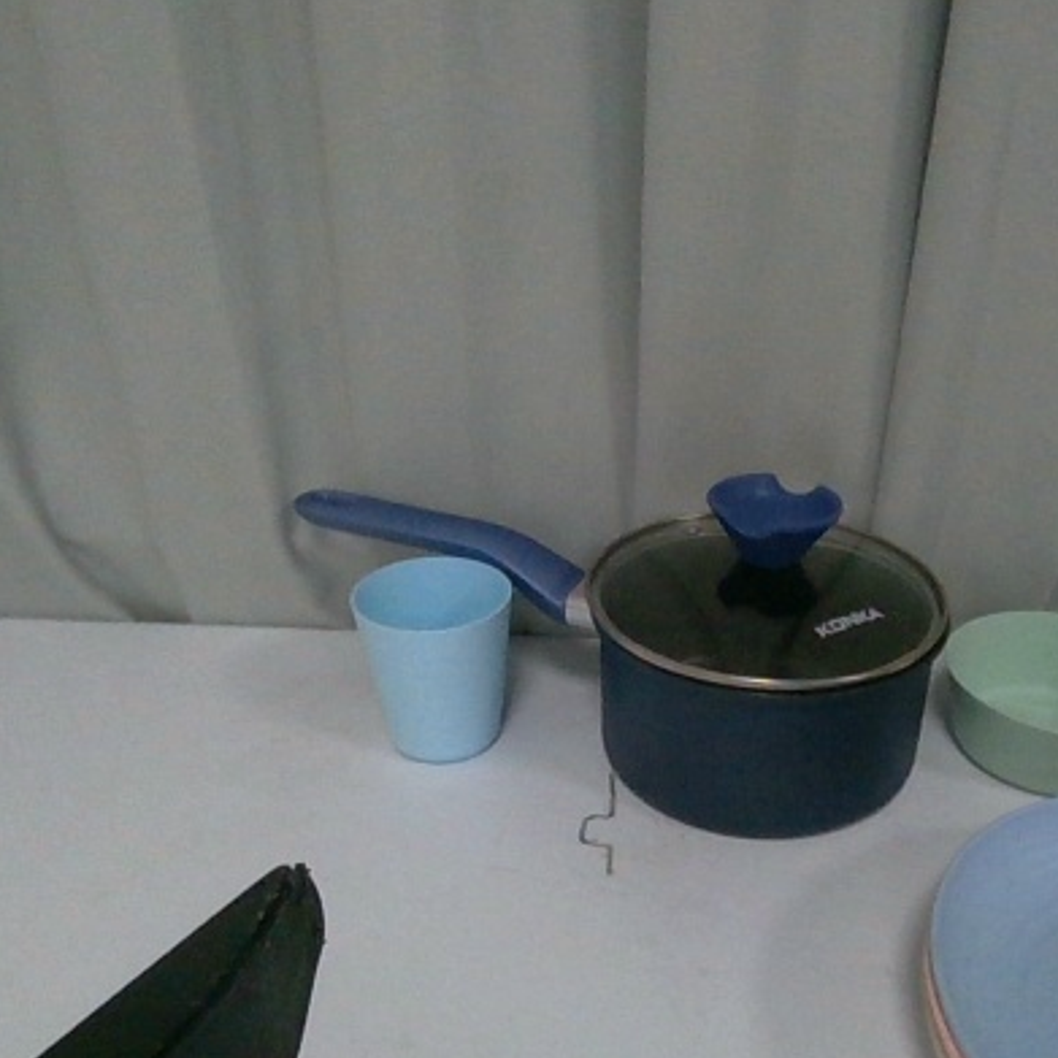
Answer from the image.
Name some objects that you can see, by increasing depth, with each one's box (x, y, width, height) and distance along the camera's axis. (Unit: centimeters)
1. dark blue saucepan: [295, 474, 655, 365]; 45.5 cm
2. light blue cup: [349, 557, 162, 206]; 49.1 cm

